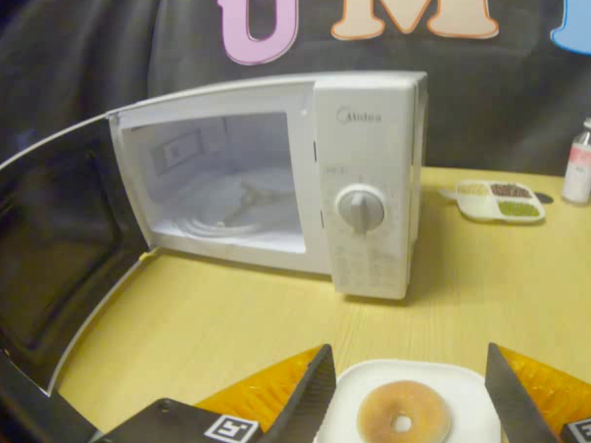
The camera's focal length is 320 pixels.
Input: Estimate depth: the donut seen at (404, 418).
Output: about 20.4 cm
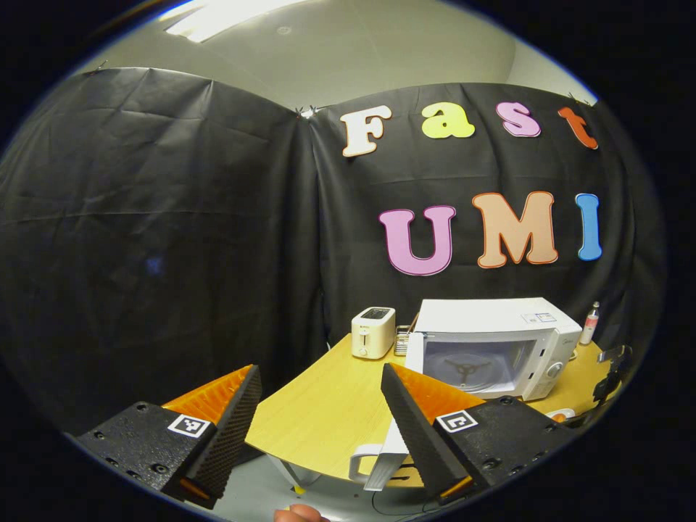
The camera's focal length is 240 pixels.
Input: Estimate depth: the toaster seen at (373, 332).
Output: about 63.4 cm
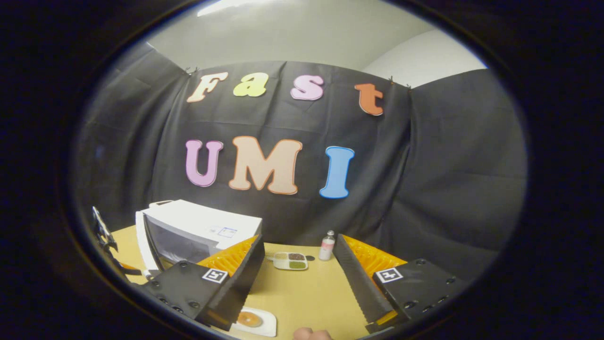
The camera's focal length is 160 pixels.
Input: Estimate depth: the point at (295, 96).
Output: about 81.9 cm
